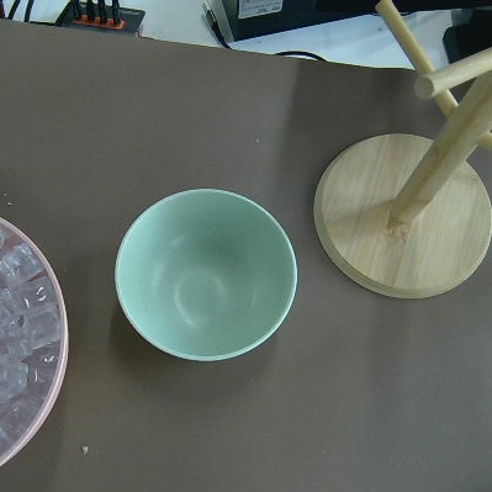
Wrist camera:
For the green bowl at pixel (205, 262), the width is 133 mm.
